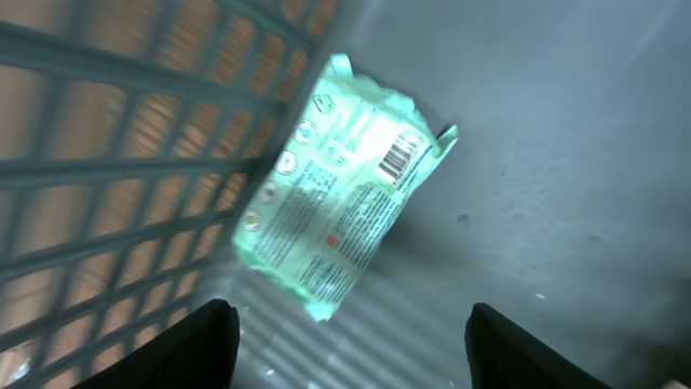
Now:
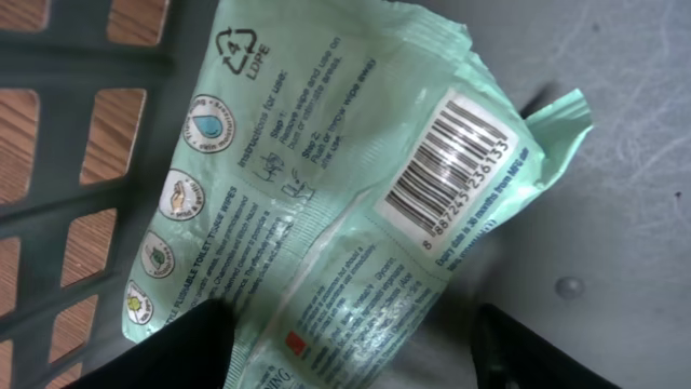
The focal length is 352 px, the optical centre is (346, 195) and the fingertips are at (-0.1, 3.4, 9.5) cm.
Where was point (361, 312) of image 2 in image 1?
[366, 217]
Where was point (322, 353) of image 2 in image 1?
[345, 242]
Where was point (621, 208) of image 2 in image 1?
[480, 180]
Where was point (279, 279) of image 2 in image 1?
[327, 206]
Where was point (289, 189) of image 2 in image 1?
[337, 161]
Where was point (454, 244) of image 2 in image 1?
[404, 181]
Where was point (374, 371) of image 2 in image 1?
[370, 248]
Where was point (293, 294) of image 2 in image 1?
[332, 213]
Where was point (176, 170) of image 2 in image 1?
[288, 151]
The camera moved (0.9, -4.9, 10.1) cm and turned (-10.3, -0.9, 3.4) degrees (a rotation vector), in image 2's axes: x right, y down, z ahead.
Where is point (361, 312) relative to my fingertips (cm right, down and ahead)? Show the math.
In image 1: (366, 217)
Lens distortion: small
Without the rotation = (366, 217) rotated by (10.3, 0.9, -3.4) degrees = (371, 152)
Shift in y = 152 − 312 = -160 px
Pixels from centre = 152 − 195 = -43 px
Depth = (focal length × move down − pixels from centre × move ahead) / shift = (352 × (-4.9) − (-43) × 10.1) / (-160) = (-1724.8 − (-434.3)) / (-160) = -1290.5 / (-160) = 8.1 cm
Right of the camera = (x − centre x) × depth / focal length = (361 − 346) × 8.1 / 352 = 0.3 cm
Down from the camera = (y − centre y) × depth / focal length = (312 − 195) × 8.1 / 352 = 2.7 cm
From the fingertips = (right, down, depth) − fingertips = (0.3, 2.7, 8.1) − (-0.1, 3.4, 9.5) = (0.4, -0.7, -1.4) cm
Would closing now pinch that exact spot? maybe
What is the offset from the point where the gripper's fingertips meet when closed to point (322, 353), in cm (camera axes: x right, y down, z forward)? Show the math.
In image 1: (345, 242)
Lens distortion: small
Without the rotation = (345, 242) rotated by (10.3, 0.9, -3.4) degrees = (351, 178)
Shift in y = 178 − 353 = -175 px
Pixels from centre = 178 − 195 = -17 px
Depth = (focal length × move down − pixels from centre × move ahead) / shift = (352 × (-4.9) − (-17) × 10.1) / (-175) = (-1724.8 − (-171.7)) / (-175) = -1553.1 / (-175) = 8.9 cm
Right of the camera = (x − centre x) × depth / focal length = (322 − 346) × 8.9 / 352 = -0.6 cm
Down from the camera = (y − centre y) × depth / focal length = (353 − 195) × 8.9 / 352 = 4.0 cm
From the fingertips = (right, down, depth) − fingertips = (-0.6, 4.0, 8.9) − (-0.1, 3.4, 9.5) = (-0.5, 0.6, -0.6) cm
Would closing now pinch that exact spot? yes
